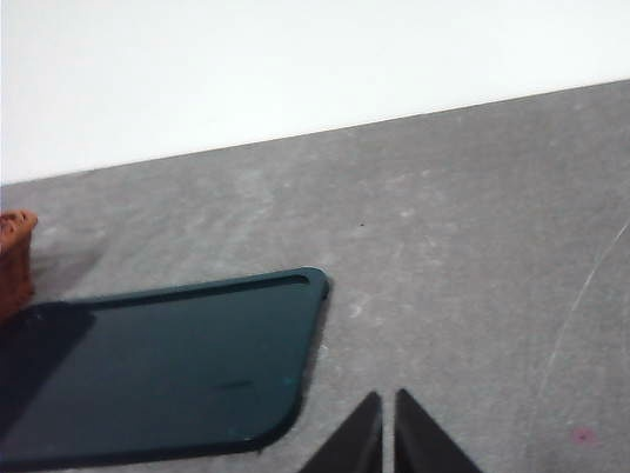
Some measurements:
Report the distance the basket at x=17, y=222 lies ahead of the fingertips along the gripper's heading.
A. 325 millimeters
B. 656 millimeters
A.
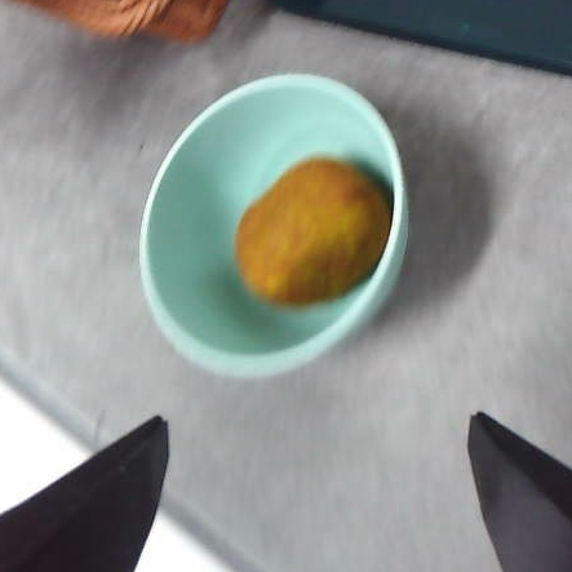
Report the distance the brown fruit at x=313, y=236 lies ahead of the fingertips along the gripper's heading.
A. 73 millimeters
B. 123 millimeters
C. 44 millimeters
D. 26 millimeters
B.
